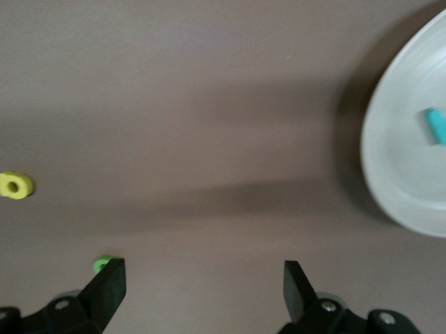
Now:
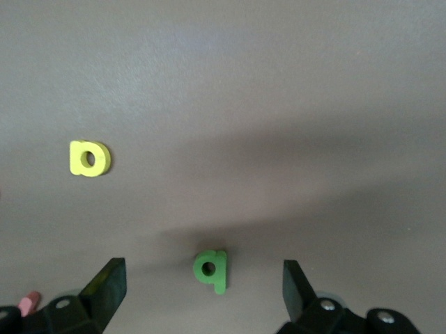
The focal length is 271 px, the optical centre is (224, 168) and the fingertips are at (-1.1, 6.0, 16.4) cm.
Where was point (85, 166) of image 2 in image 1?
[10, 191]
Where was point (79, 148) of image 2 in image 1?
[6, 179]
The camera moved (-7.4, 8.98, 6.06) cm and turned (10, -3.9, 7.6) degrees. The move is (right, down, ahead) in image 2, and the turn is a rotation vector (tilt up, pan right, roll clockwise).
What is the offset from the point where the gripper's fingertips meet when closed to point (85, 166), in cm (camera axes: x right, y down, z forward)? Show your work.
Match in image 1: (10, 191)
Lens distortion: small
With the camera's turn undone = (10, 191) rotated by (-10, 3.9, -7.6) degrees = (39, 264)
Shift in y = 264 - 166 = 98 px
Pixels from centre = 264 - 168 = 96 px
Depth = (focal length * move down - pixels from centre * move ahead) / shift = (271 * 8.98 - 96 * 6.06) / 98 = (2433.58 - 581.76) / 98 = 1851.82 / 98 = 18.9 cm
Right of the camera = (x - centre x) * depth / focal length = (85 - 224) * 18.9 / 271 = -9.7 cm
Down from the camera = (y - centre y) * depth / focal length = (166 - 168) * 18.9 / 271 = -0.1 cm
Offset = (right, down, depth) - fingertips = (-9.7, -0.1, 18.9) - (-1.1, 6.0, 16.4) = (-8.6, -6.1, 2.5) cm
Between the fingers? no
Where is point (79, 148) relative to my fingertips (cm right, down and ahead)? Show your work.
Match in image 1: (6, 179)
Lens distortion: small
With the camera's turn undone = (6, 179) rotated by (-10, 3.9, -7.6) degrees = (35, 253)
Shift in y = 253 - 148 = 105 px
Pixels from centre = 253 - 168 = 85 px
Depth = (focal length * move down - pixels from centre * move ahead) / shift = (271 * 8.98 - 85 * 6.06) / 105 = (2433.58 - 515.1) / 105 = 1918.48 / 105 = 18.3 cm
Right of the camera = (x - centre x) * depth / focal length = (79 - 224) * 18.3 / 271 = -9.8 cm
Down from the camera = (y - centre y) * depth / focal length = (148 - 168) * 18.3 / 271 = -1.4 cm
Offset = (right, down, depth) - fingertips = (-9.8, -1.4, 18.3) - (-1.1, 6.0, 16.4) = (-8.7, -7.4, 1.9) cm
Between the fingers? no
